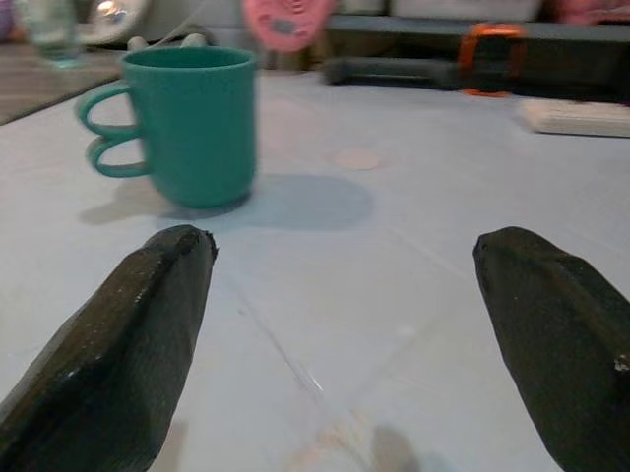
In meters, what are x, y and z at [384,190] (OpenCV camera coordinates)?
(0.054, -0.030, 0.305)

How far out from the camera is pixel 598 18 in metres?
0.594

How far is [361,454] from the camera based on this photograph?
0.137m

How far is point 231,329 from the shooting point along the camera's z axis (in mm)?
183

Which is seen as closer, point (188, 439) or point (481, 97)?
point (188, 439)

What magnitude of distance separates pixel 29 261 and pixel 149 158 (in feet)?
0.286

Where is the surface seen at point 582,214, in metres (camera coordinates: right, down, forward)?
(0.191, -0.010, 0.282)

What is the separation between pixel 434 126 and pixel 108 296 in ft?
1.407

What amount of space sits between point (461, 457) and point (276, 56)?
66.5 cm

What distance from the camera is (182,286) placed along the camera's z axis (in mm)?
79

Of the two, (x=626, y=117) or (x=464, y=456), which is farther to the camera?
(x=626, y=117)

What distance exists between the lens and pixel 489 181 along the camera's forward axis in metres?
0.324

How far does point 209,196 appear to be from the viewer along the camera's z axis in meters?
0.256

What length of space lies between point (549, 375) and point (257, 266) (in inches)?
6.63

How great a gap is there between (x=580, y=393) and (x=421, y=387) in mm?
103

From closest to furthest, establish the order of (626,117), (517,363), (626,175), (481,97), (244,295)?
(517,363), (244,295), (626,175), (626,117), (481,97)

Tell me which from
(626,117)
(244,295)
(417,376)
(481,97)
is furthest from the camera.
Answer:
(481,97)

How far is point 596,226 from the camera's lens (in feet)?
0.884

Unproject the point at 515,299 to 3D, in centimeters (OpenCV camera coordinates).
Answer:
(4.2, 1.5, 8.4)

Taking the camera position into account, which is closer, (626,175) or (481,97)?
(626,175)

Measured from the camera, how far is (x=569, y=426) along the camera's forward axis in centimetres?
6.7

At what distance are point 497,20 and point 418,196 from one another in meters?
0.468

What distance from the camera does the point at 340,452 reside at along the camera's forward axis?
137 mm
